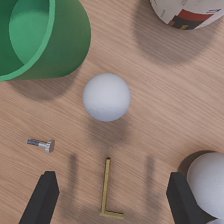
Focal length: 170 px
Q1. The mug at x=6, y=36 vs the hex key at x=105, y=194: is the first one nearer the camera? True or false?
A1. True

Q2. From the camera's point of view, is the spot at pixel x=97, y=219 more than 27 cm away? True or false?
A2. False

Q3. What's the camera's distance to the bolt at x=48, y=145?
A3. 18.5 cm

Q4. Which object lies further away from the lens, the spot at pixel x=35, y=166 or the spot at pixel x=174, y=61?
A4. The spot at pixel x=35, y=166

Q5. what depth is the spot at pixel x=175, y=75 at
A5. 16.6 cm

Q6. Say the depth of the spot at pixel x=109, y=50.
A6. 16.8 cm

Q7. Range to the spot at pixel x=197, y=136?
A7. 17.7 cm

